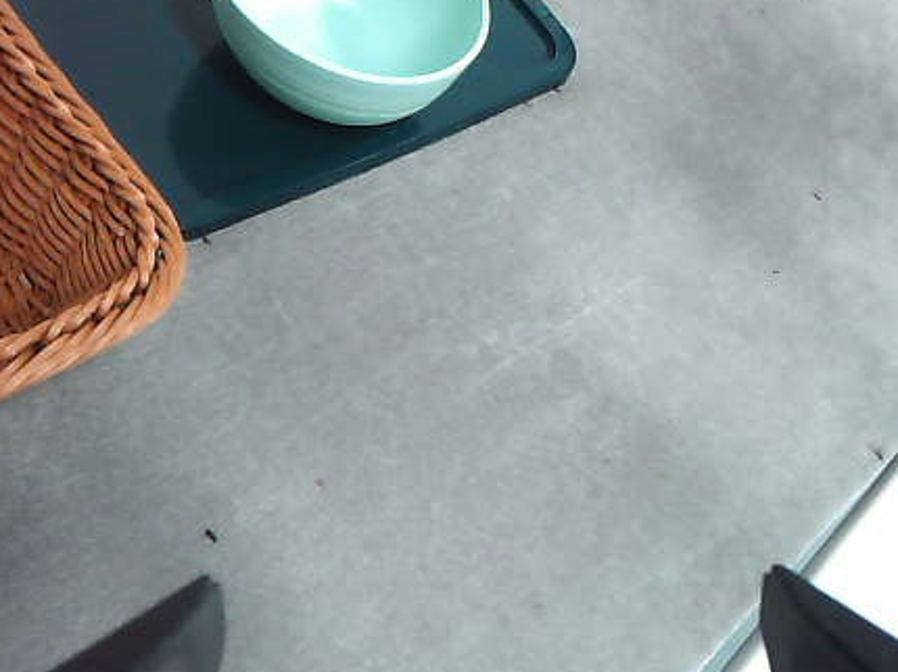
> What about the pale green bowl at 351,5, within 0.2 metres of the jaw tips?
no
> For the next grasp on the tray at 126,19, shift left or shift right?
left
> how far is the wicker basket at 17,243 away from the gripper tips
0.278 metres
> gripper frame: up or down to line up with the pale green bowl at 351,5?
up
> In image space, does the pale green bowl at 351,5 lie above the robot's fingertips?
yes
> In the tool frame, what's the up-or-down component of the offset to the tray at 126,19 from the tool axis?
up by 0.069 metres
